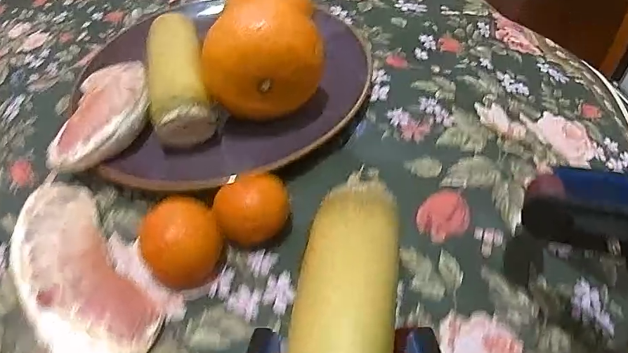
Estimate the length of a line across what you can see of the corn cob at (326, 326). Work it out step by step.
Actual span ≈ 3.5 cm
Endpoints: (288, 324), (394, 331)
Span in the image = sqrt((394 - 288)^2 + (331 - 324)^2) = 106 px
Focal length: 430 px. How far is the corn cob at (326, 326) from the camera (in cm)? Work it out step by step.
Depth = focal length * actual span / span in the image = 430 * 3.5 / 106 = 14.2 cm
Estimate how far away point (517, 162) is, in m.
0.226
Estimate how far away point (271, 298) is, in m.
0.173
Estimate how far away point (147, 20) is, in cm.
27.3
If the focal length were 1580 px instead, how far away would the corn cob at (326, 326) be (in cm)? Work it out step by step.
Depth = focal length * actual span / span in the image = 1580 * 3.5 / 106 = 52.2 cm
